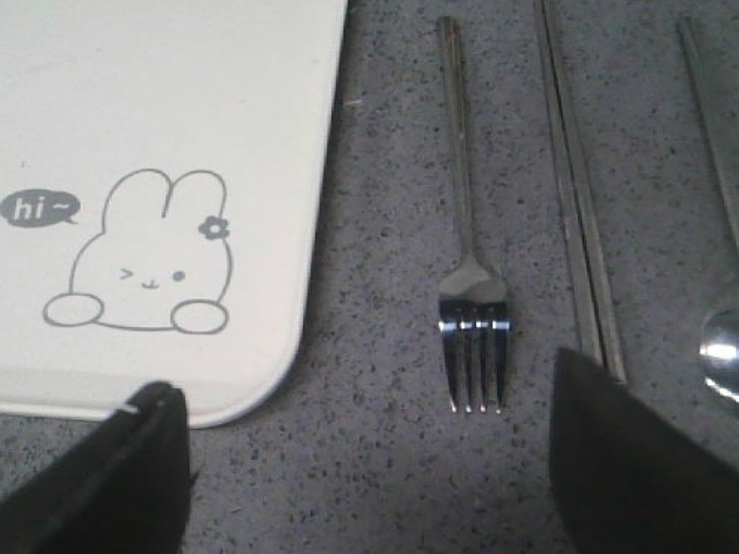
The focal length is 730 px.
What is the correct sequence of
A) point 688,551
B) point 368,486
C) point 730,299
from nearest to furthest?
1. point 688,551
2. point 368,486
3. point 730,299

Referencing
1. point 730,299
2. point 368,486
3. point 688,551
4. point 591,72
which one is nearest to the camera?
point 688,551

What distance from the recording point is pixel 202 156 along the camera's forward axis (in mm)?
302

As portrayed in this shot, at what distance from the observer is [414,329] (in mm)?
266

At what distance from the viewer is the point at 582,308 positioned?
0.267 metres

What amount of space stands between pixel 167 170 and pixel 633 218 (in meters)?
0.186

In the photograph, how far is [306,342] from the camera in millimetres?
264

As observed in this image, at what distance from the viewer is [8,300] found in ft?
0.897

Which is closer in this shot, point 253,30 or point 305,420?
point 305,420

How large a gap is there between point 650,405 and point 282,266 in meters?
0.137

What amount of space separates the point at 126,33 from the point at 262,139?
93mm

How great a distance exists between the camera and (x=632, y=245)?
278mm

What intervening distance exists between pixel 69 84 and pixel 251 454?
187 mm

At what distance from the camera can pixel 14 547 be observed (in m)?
0.072

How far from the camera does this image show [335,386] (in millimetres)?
257

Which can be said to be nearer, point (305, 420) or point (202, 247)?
point (305, 420)

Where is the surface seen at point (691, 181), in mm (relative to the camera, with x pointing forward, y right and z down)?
(290, 126, -38)

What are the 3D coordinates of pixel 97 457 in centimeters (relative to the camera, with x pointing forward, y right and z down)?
(9.0, -3.3, 2.2)

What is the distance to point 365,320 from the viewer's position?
0.879ft

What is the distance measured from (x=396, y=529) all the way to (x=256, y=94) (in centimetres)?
18.6

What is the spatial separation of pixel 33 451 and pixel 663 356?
21.6 centimetres

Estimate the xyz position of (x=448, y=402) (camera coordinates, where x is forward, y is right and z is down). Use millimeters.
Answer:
(254, 27, 42)

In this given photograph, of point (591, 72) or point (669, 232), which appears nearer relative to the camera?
point (669, 232)
